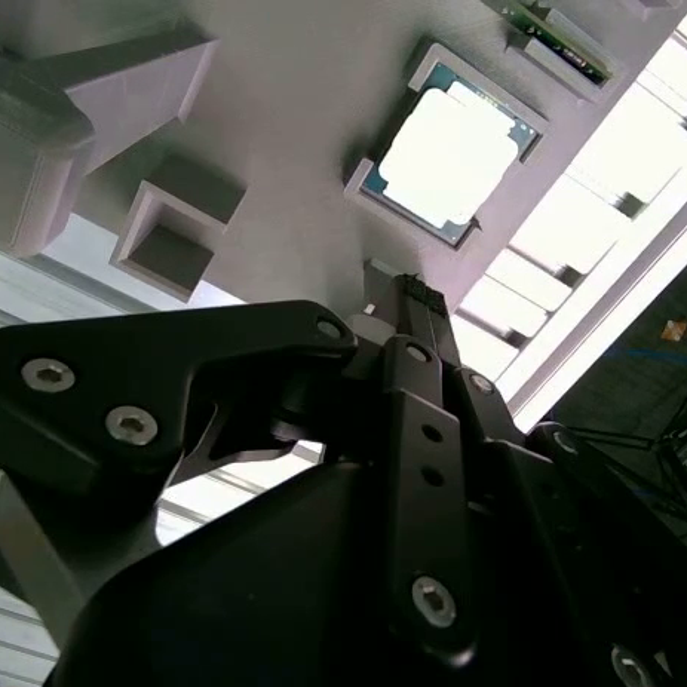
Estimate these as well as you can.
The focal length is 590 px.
- Estimate the offset from the camera to the cpu in centimeters, expressed along x right, y up, z backward.
= [3.5, 7.5, -22.6]
- Relative to the camera, what is the 3D location of the green strip? Give three values in centimeters along the axes x right, y up, z backward.
= [6.6, 10.4, -19.8]
